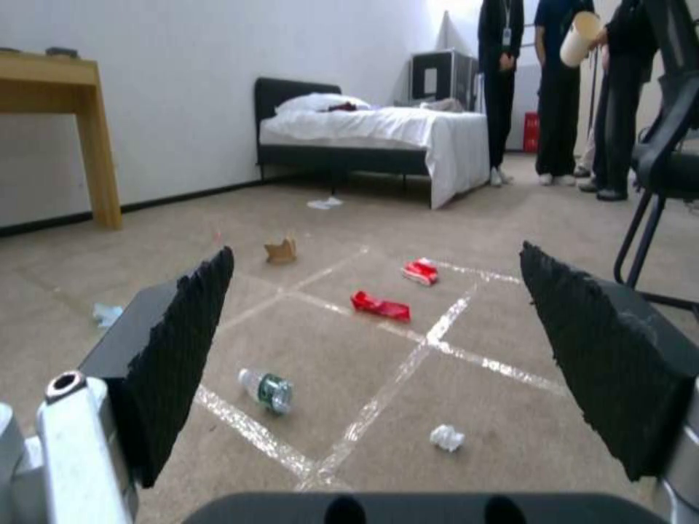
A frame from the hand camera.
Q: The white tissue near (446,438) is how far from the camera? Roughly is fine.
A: 74 centimetres
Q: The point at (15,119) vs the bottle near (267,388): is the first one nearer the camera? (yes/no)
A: no
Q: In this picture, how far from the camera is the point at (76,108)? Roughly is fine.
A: 232 centimetres
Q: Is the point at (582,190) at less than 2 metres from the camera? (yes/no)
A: no
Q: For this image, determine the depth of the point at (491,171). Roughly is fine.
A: 362 centimetres
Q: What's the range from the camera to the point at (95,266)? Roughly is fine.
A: 173 centimetres
